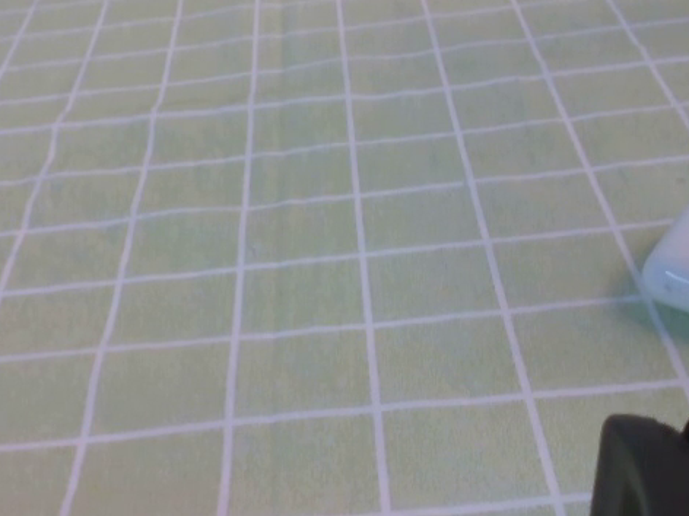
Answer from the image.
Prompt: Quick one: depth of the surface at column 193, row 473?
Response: 270 mm

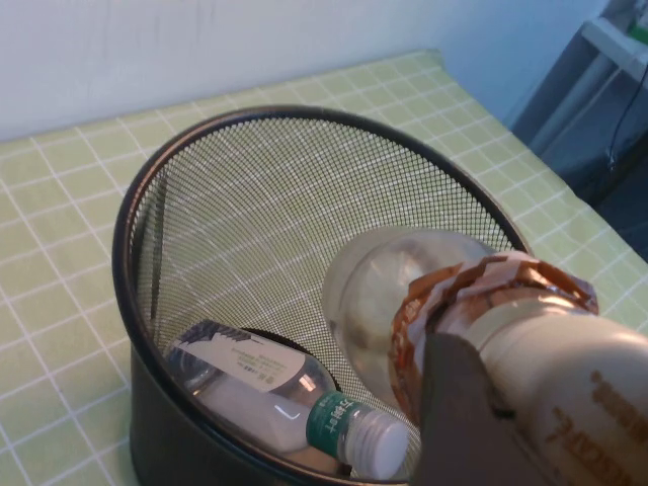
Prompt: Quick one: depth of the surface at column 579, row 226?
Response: 794 mm

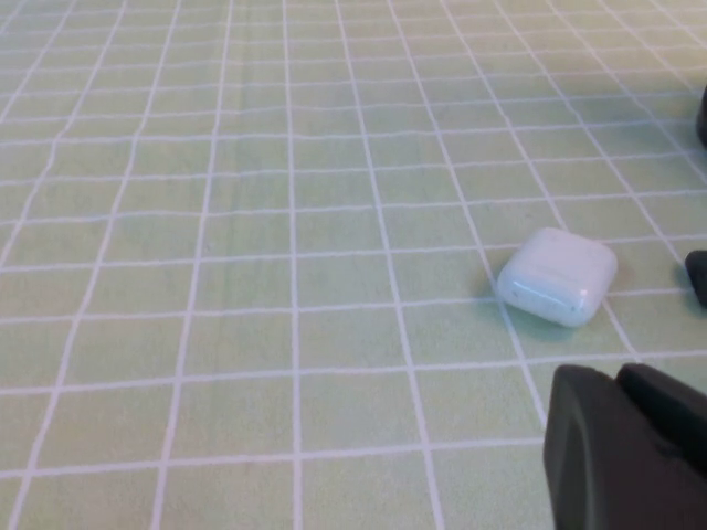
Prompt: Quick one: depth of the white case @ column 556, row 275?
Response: 297 mm

